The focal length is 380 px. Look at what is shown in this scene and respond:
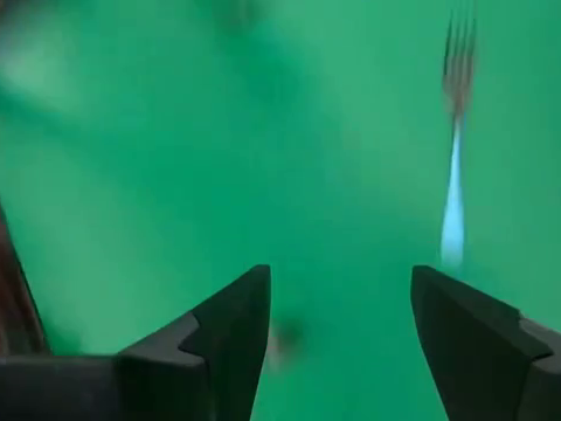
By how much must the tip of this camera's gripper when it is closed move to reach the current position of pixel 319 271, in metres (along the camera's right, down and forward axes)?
(0.016, 0.034, 0.218)

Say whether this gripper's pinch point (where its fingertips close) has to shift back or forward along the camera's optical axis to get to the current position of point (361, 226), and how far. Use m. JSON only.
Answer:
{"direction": "forward", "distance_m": 0.209}

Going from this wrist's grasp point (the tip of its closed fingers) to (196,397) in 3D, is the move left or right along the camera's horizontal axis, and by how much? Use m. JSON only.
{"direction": "left", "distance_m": 0.030}

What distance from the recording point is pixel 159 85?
0.444 metres

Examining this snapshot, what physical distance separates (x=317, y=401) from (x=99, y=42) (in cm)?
49.6

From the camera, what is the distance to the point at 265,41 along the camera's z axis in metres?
0.391

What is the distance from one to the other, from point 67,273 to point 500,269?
17.80 inches

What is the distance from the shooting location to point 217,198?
0.384 meters

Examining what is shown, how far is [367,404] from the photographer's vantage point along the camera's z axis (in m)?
0.292

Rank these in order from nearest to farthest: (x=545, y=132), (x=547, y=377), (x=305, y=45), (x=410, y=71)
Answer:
(x=547, y=377)
(x=545, y=132)
(x=410, y=71)
(x=305, y=45)

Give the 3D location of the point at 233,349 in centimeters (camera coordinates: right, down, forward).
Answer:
(-0.8, 2.4, 6.7)

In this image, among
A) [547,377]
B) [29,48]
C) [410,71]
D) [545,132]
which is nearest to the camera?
[547,377]

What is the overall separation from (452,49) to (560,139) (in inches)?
4.45

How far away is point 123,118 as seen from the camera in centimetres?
46.0

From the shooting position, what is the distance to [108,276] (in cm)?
42.7

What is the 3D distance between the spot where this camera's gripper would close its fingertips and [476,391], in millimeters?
45

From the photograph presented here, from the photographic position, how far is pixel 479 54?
0.977 feet

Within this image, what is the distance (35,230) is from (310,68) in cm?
39.3

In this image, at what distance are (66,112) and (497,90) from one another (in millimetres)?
500

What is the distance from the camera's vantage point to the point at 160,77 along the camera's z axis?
0.446m

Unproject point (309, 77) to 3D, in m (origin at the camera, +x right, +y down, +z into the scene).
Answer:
(0.028, -0.128, 0.362)

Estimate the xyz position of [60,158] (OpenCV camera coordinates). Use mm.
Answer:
(-277, -66, 495)

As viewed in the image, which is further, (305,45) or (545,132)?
(305,45)

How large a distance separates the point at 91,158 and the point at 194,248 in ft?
0.634

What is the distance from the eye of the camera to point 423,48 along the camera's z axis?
1.046ft

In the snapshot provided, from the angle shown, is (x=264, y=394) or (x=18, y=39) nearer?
(x=264, y=394)

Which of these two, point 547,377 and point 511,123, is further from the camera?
point 511,123
